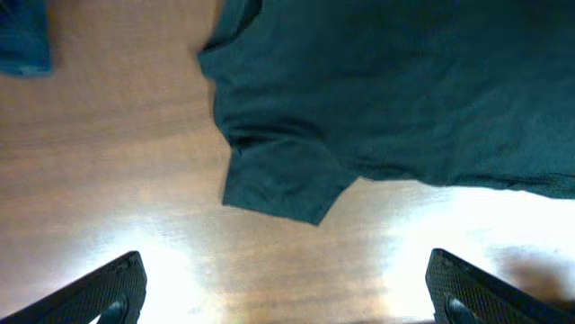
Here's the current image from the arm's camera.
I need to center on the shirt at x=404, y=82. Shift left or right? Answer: The answer is right.
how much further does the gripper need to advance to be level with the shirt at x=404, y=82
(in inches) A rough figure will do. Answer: Roughly 10 inches ahead of the tips.
